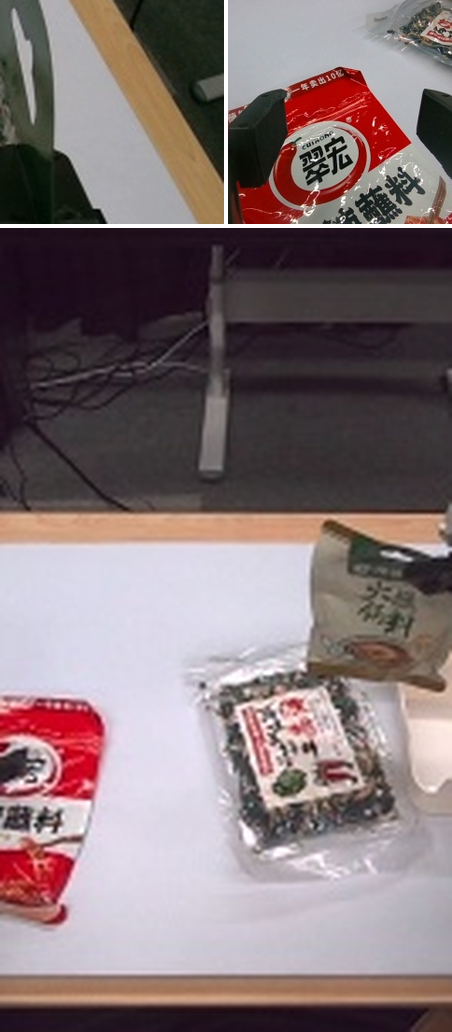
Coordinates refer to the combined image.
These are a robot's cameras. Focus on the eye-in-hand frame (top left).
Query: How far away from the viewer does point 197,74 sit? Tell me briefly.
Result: Seen from the camera, point 197,74 lies at a depth of 164 centimeters.
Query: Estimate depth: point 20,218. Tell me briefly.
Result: Point 20,218 is at a depth of 8 centimeters.
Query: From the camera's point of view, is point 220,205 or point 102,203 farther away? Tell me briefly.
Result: Between point 102,203 and point 220,205, the object deeper in the scene is point 220,205.
